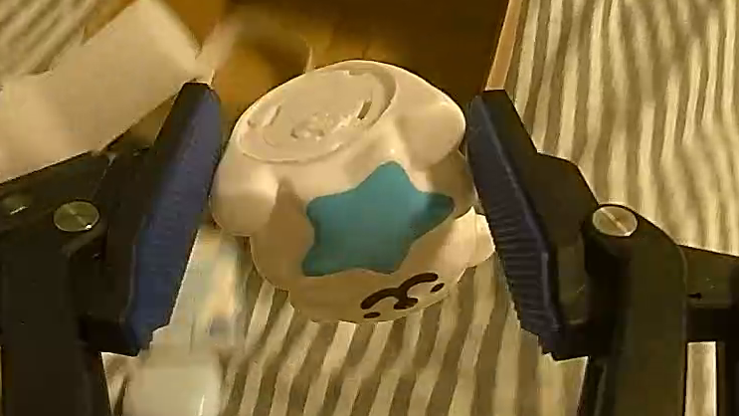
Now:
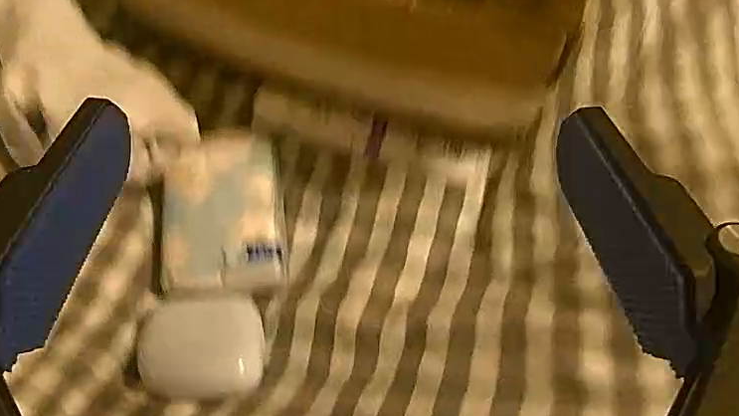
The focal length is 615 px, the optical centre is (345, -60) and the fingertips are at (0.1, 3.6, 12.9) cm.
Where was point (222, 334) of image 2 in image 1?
[188, 387]
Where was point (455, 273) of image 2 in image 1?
[375, 347]
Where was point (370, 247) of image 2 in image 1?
[308, 323]
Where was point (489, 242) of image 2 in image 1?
[404, 323]
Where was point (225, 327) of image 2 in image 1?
[191, 382]
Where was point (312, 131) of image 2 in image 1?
[271, 234]
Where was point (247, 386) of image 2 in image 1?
out of view
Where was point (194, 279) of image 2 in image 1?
[169, 344]
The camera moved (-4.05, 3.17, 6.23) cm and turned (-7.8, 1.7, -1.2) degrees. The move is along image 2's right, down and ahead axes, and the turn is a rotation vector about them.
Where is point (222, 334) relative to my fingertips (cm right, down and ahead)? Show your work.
Same point in image 1: (188, 387)
Lens distortion: too large to triangulate
Estimated depth ≈ 19.0 cm
Right of the camera ≈ -4.6 cm
Down from the camera ≈ 14.6 cm
From the fingertips = (right, down, depth) - fingertips = (-4.6, 14.6, 19.0) - (0.1, 3.6, 12.9) = (-4.7, 11.0, 6.1) cm
Between the fingers? no
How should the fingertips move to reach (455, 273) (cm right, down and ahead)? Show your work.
Same point in image 1: (375, 347)
Lens distortion: too large to triangulate
Estimated depth ≈ 21.5 cm
Right of the camera ≈ 4.3 cm
Down from the camera ≈ 13.2 cm
From the fingertips = (right, down, depth) - fingertips = (4.3, 13.2, 21.5) - (0.1, 3.6, 12.9) = (4.2, 9.6, 8.6) cm
Between the fingers? no
